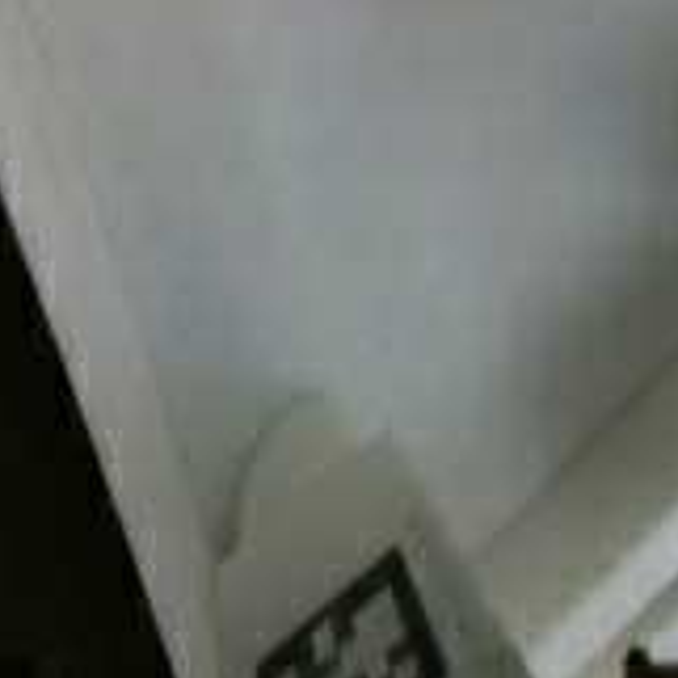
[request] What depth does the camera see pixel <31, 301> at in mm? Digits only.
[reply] 124
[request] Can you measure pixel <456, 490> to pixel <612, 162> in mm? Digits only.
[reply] 49
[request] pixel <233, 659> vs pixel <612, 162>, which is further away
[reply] pixel <612, 162>
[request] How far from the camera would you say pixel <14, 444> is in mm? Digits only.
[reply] 126
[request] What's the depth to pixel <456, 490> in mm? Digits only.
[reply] 142
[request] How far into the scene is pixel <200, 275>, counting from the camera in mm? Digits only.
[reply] 129
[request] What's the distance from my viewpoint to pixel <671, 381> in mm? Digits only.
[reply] 144
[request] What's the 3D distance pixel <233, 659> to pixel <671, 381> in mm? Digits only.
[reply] 103
